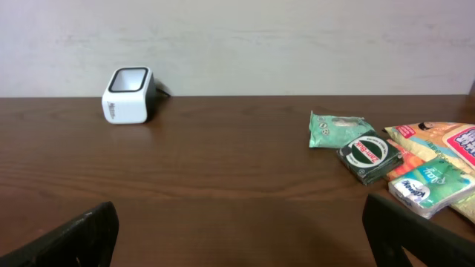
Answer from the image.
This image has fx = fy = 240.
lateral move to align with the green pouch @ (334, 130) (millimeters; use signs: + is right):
167
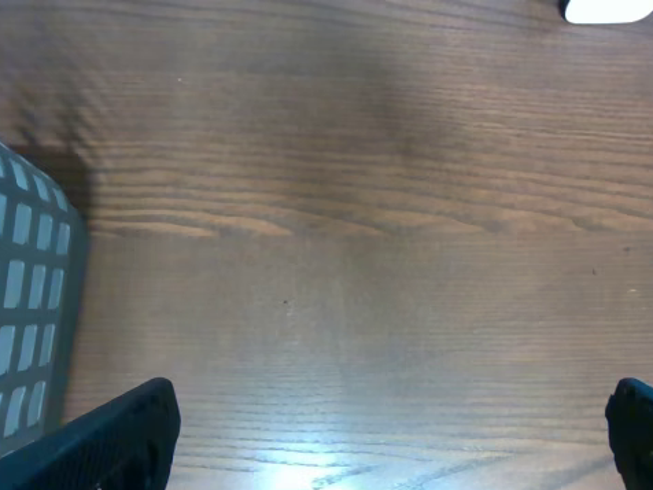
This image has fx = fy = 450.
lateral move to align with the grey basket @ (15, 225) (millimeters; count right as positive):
-211
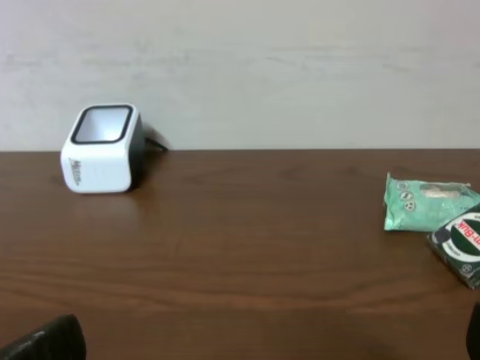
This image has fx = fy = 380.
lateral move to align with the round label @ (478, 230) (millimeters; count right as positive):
198
